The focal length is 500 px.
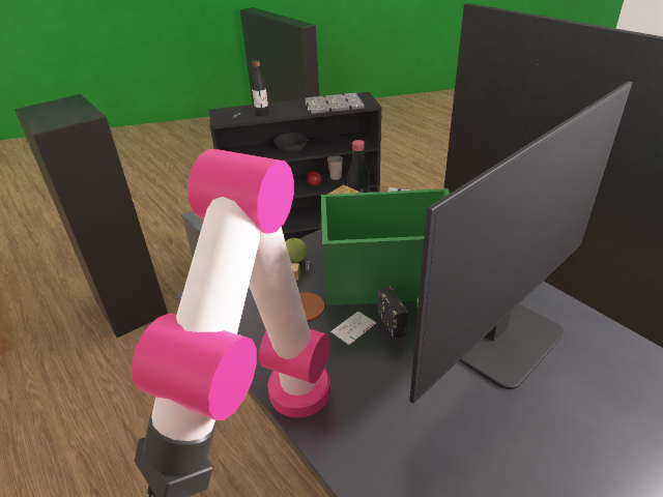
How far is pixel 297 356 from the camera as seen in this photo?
0.826 m

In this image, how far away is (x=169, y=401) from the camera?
19.96 inches

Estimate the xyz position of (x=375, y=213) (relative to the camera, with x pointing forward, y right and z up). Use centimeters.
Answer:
(121.4, 10.6, 8.4)

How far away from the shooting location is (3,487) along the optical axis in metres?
1.743

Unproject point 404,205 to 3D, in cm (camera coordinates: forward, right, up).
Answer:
(120.3, 17.4, 10.3)

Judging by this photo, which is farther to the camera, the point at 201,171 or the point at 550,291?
the point at 550,291

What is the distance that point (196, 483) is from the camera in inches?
21.53

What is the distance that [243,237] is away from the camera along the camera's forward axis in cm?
55.6

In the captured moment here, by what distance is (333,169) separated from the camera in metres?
2.531

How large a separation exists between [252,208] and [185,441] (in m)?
0.254

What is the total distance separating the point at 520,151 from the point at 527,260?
11.00 inches

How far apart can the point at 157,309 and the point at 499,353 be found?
70.30 inches

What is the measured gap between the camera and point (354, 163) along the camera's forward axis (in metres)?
1.292

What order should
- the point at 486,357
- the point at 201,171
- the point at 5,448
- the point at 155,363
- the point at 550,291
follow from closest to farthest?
1. the point at 155,363
2. the point at 201,171
3. the point at 486,357
4. the point at 550,291
5. the point at 5,448

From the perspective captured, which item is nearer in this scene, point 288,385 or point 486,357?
point 288,385

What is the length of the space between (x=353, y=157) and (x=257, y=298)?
663 mm

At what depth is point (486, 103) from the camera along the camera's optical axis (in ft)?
4.593

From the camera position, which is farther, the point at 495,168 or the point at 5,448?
the point at 5,448

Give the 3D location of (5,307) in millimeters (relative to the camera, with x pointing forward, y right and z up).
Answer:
(2498, -1614, -290)

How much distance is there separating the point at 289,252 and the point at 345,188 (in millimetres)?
222

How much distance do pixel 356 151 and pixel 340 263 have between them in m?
0.350

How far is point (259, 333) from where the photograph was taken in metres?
1.067

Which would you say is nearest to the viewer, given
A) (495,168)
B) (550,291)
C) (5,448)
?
(495,168)
